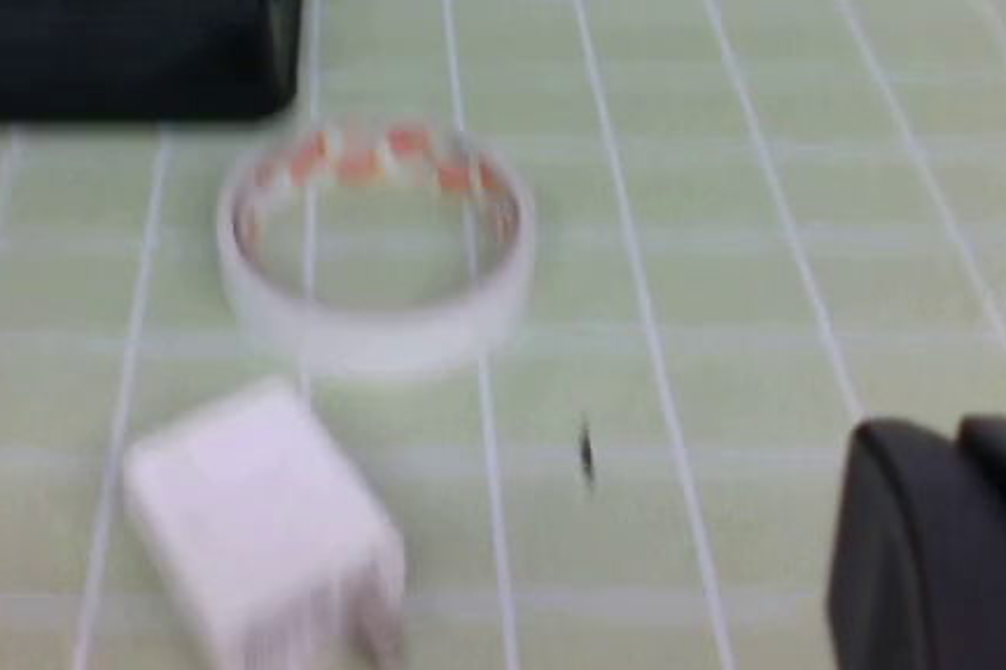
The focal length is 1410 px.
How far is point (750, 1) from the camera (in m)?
0.569
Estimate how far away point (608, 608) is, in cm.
35.7
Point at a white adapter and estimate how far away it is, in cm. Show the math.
Position in the image: (278, 554)
Edges: (174, 602), (371, 495)
Apparent span = √((371 − 174)² + (602 − 495)²) = 224 px
True span ≈ 5.3 cm
Distance = focal length × true span / apparent span = 1410 × 5.3 / 224 = 33.4 cm
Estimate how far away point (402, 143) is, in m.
0.480
